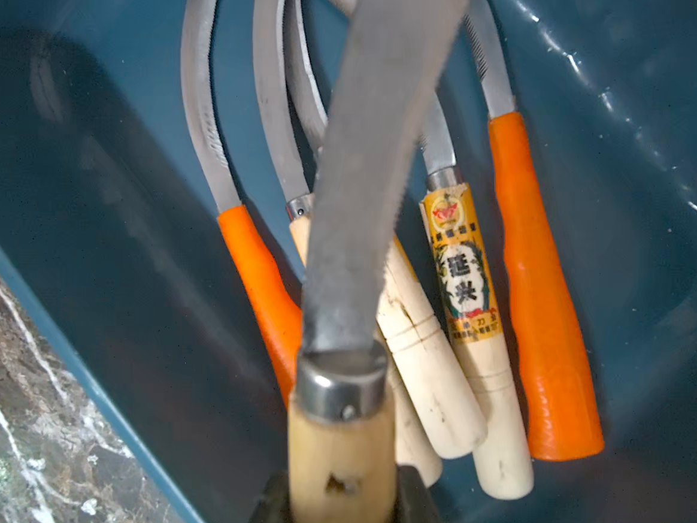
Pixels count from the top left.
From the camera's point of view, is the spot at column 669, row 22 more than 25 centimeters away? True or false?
false

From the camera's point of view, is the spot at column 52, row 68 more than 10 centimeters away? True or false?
true

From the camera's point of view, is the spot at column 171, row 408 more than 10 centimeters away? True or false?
true

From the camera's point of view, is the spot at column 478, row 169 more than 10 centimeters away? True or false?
true

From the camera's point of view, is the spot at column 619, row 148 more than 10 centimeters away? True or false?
true

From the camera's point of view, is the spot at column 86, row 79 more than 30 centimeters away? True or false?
false

